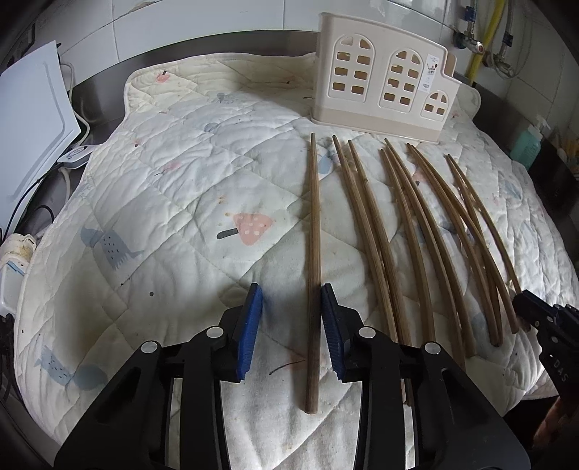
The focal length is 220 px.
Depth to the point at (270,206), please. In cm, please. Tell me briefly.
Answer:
About 16.2 cm.
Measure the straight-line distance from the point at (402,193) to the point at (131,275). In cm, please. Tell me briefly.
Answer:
My estimate is 22.1 cm.
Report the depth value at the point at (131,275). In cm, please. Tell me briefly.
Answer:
The point at (131,275) sits about 12.1 cm away.
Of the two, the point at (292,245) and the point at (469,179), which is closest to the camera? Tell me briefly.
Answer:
Going with the point at (292,245).
